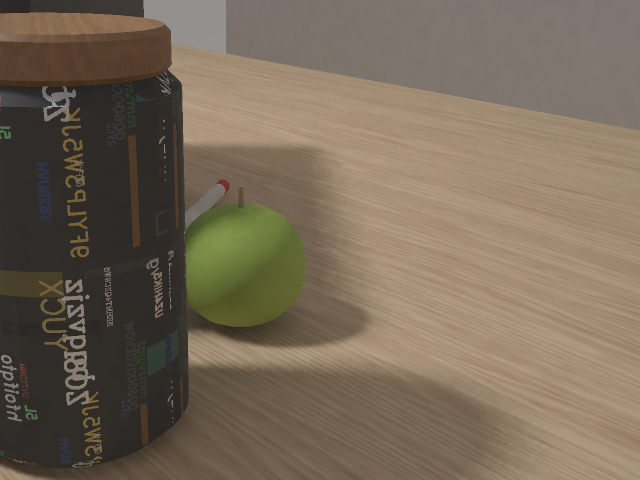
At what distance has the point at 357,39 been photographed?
4218 mm

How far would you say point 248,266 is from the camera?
1.204 ft

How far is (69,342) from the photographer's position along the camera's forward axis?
267 mm

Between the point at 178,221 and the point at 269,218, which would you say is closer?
the point at 178,221

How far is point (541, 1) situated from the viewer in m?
3.181

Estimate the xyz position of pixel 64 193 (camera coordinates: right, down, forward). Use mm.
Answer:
(-77, -14, 251)

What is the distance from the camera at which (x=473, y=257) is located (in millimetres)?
497

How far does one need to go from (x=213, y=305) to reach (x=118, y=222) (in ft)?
0.391

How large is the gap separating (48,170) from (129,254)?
38 millimetres

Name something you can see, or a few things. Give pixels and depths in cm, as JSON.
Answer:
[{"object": "pen", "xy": [206, 201], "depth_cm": 55.6}]

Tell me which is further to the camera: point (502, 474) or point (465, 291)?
point (465, 291)

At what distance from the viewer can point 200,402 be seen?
1.091ft

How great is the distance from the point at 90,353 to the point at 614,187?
1.629 feet

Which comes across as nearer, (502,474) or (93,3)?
(502,474)

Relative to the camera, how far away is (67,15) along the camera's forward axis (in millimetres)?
295

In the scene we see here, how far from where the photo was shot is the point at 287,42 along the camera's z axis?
15.731ft

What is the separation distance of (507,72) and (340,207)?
2.975 m

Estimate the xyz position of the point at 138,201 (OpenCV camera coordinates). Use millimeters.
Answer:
(-58, -12, 265)
